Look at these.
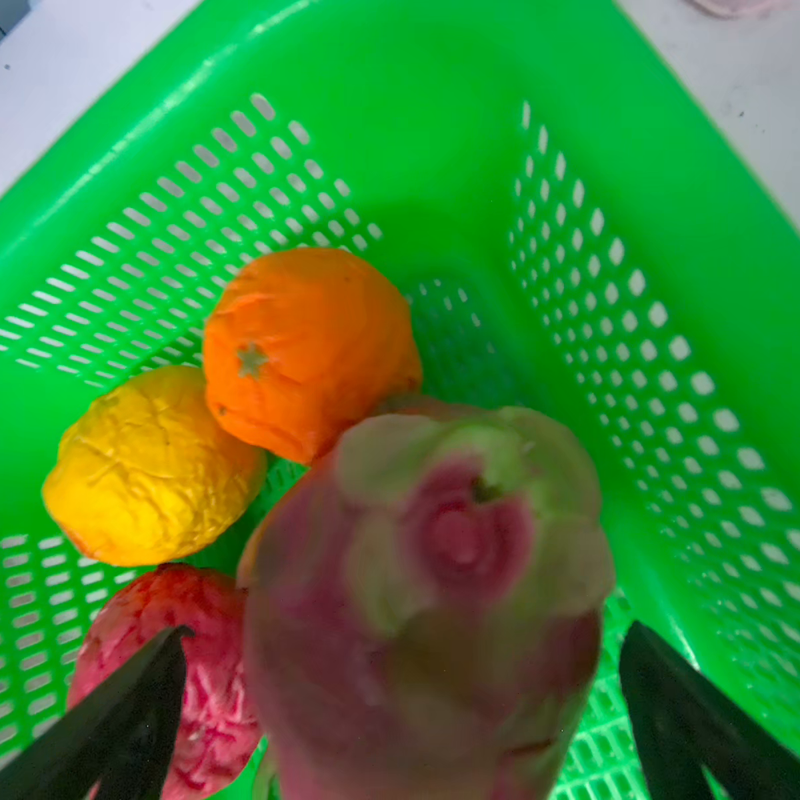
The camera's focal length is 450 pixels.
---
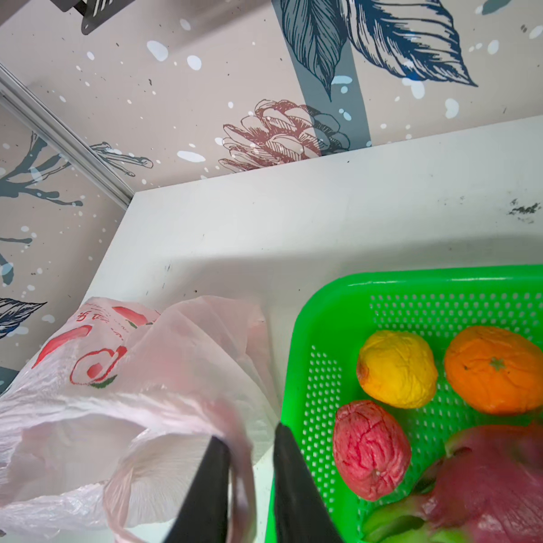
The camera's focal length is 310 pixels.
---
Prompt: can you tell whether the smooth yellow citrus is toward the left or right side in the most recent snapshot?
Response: right

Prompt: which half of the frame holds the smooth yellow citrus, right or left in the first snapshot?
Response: left

